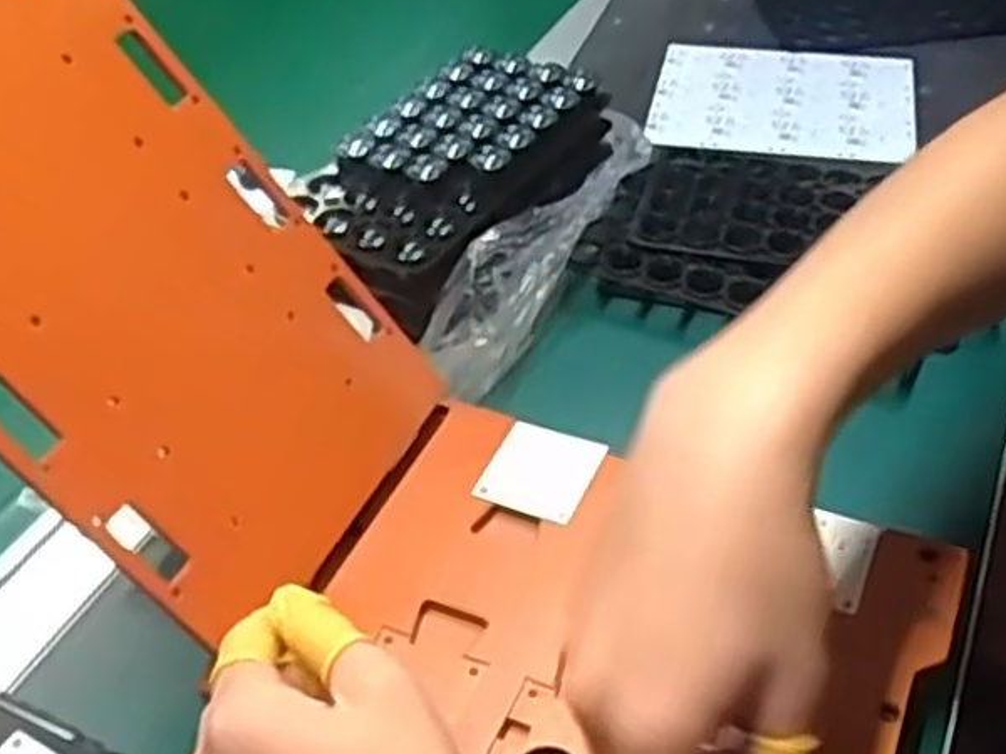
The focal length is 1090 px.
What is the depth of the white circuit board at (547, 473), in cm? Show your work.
Opposite edges: (491, 456), (589, 488)
True span: about 4.4 cm
Span in the image = sqrt((589 - 491)^2 + (488 - 456)^2) = 103 px
Depth = focal length * true span / span in the image = 1090 * 4.4 / 103 = 46.6 cm
